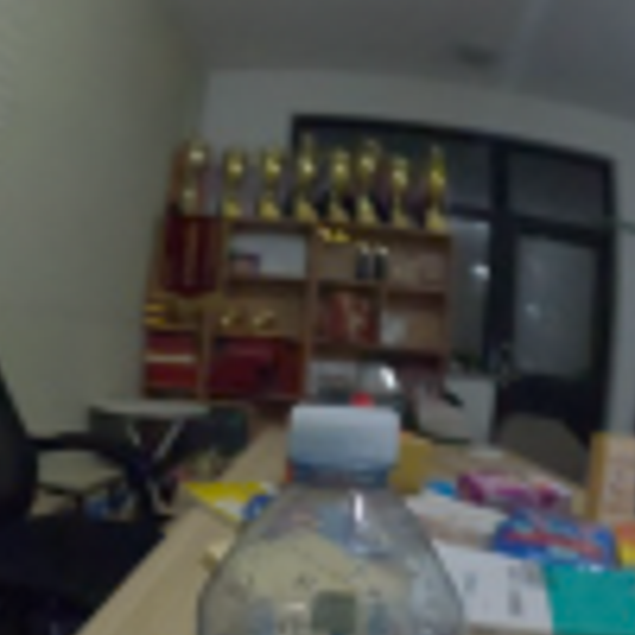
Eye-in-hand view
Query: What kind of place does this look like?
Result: An indoor office or workroom
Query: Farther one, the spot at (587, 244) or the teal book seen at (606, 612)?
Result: The spot at (587, 244).
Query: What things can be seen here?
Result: There is a clear plastic bottle with a pale cap, a cluttered table with colorful packages, a black chair, a wooden shelf topped with gold trophies, and a dark-framed glass door.
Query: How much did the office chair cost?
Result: The photo doesn't show the chair's price, so I can't tell.
